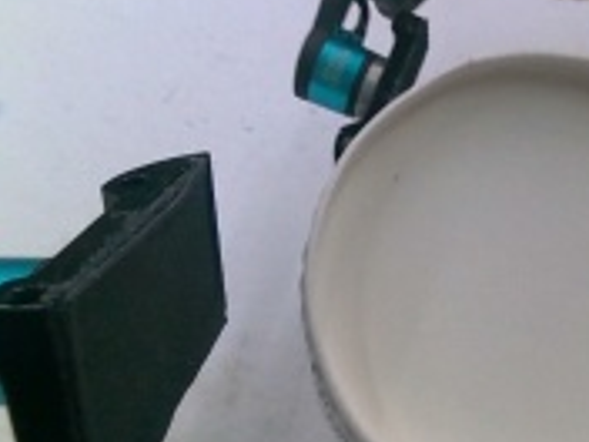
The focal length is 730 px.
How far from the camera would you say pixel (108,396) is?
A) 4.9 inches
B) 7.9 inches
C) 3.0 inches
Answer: C) 3.0 inches
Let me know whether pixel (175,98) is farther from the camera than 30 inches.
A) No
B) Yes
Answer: A) No
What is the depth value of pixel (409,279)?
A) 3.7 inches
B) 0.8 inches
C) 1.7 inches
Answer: A) 3.7 inches
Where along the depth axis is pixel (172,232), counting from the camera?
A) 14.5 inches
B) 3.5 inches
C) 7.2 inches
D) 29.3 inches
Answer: B) 3.5 inches
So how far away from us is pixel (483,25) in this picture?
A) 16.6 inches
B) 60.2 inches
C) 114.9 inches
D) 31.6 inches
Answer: A) 16.6 inches
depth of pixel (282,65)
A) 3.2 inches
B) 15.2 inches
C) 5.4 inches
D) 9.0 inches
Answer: B) 15.2 inches
